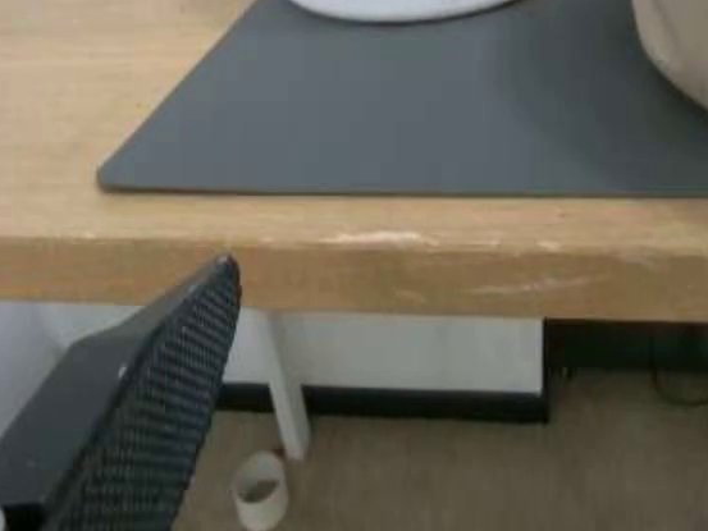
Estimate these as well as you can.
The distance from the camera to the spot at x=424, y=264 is 19.6 cm.
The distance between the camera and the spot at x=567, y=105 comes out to 23.8 cm.
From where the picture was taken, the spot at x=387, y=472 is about 108.8 cm away.
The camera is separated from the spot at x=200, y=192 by 23.9 cm.
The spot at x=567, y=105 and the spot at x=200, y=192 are 14.4 cm apart.
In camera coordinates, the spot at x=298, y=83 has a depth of 29.2 cm.
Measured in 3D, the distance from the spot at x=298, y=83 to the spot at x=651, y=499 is 92.9 cm.
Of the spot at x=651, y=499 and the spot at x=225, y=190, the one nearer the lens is the spot at x=225, y=190.
